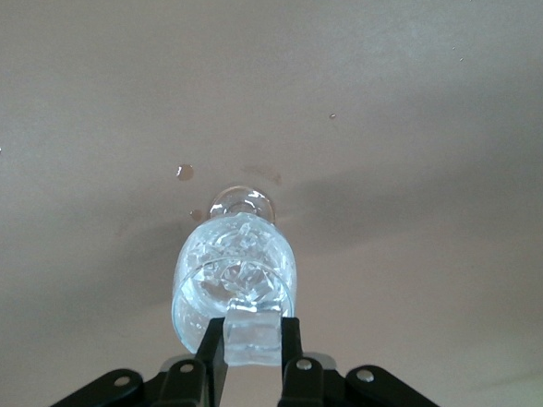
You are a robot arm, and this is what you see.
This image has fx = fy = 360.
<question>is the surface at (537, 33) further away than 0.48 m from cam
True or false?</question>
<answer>False.</answer>
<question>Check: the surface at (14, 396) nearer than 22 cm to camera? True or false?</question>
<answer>False.</answer>
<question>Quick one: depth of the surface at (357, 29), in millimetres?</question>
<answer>Around 341 mm.</answer>
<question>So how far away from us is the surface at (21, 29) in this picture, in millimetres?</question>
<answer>Around 327 mm.</answer>
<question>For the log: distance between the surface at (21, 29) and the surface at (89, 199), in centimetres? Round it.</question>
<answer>Around 16 cm.</answer>
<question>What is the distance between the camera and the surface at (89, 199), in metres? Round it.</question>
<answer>Around 0.36 m.</answer>
